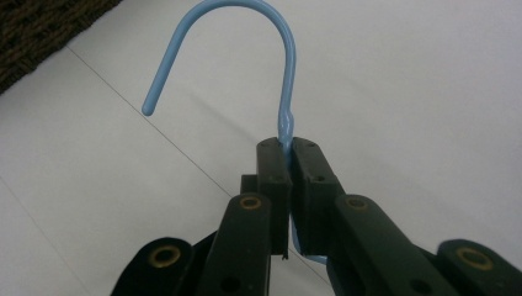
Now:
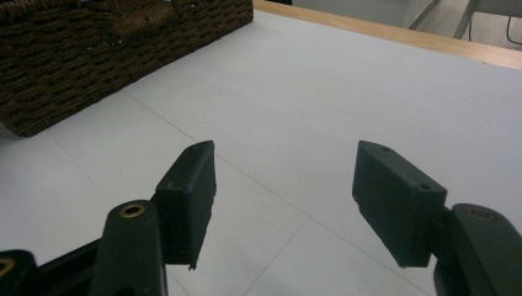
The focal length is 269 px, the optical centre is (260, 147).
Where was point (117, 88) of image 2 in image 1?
[60, 44]
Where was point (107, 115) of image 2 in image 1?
[53, 101]
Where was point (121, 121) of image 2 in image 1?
[76, 115]
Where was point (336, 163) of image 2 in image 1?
[412, 223]
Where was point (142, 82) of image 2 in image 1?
[98, 29]
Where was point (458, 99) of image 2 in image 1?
out of view
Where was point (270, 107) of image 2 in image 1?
[308, 100]
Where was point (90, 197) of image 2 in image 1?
[51, 268]
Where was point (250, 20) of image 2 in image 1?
out of view
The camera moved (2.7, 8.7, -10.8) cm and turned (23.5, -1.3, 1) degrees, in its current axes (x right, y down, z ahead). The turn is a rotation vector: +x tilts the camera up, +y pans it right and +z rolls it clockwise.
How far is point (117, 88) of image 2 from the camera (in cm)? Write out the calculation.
Match in image 1: (60, 44)
Lens distortion: small
With the camera's turn undone = (60, 44) rotated by (-23.5, 1.3, -1) degrees = (81, 163)
Parallax in y = 163 - 88 = 75 px
Pixels from centre = 163 - 147 = 16 px
Depth = (focal length * move down - pixels from centre * move ahead) / parallax = (269 * 8.7 - 16 * (-10.8)) / 75 = (2340.3 - (-172.8)) / 75 = 2513.1 / 75 = 33.5 cm
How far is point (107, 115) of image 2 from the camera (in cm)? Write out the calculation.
Match in image 1: (53, 101)
Lens distortion: small
With the camera's turn undone = (53, 101) rotated by (-23.5, 1.3, -1) degrees = (59, 217)
Parallax in y = 217 - 115 = 102 px
Pixels from centre = 217 - 147 = 70 px
Depth = (focal length * move down - pixels from centre * move ahead) / parallax = (269 * 8.7 - 70 * (-10.8)) / 102 = (2340.3 - (-756)) / 102 = 3096.3 / 102 = 30.4 cm
